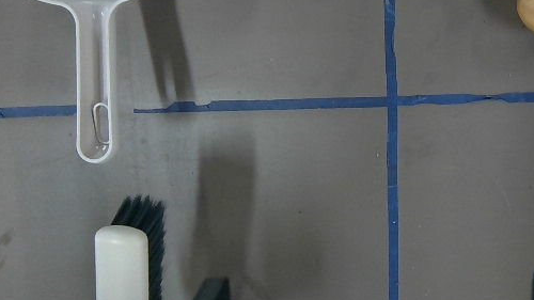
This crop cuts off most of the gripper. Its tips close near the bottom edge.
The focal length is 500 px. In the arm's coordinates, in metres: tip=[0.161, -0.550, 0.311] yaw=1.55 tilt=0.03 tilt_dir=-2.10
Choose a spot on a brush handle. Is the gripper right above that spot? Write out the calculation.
Brush handle: pixel (121, 246)
Where the gripper would land: (363, 135)
Gap right in the picture ≈ -0.188 m
Gap up in the picture ≈ -0.064 m
Picture right, in the arm's axes = (cos(yaw), sin(yaw)) = (cos(1.55), sin(1.55)) = (0.021, 1.000)
Picture up, in the arm's axes = (-sin(yaw), cos(yaw)) = (-1.000, 0.021)
Move = gap right × picture right + gap up × picture up = -0.188 × (0.021, 1.000) + (-0.064) × (-1.000, 0.021) = (0.060, -0.189) m
New position = tip + move = (0.161, -0.550) + (0.060, -0.189) = (0.221, -0.739) m
Distance to move = √(0.060² + (-0.189)²) = 0.198 m
Lined up (within 0.02 m)? 0.198 ≥ 0.02, so no
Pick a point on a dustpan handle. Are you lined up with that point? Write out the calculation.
Dustpan handle: pixel (95, 28)
Where the gripper would land: (363, 135)
Gap right in the picture ≈ -0.219 m
Gap up in the picture ≈ 0.104 m
Picture right, in the arm's axes = (cos(yaw), sin(yaw)) = (cos(1.55), sin(1.55)) = (0.021, 1.000)
Picture up, in the arm's axes = (-sin(yaw), cos(yaw)) = (-1.000, 0.021)
Move = gap right × picture right + gap up × picture up = -0.219 × (0.021, 1.000) + 0.104 × (-1.000, 0.021) = (-0.109, -0.217) m
New position = tip + move = (0.161, -0.550) + (-0.109, -0.217) = (0.052, -0.767) m
Distance to move = √((-0.109)² + (-0.217)²) = 0.243 m
Lined up (within 0.02 m)? 0.243 ≥ 0.02, so no
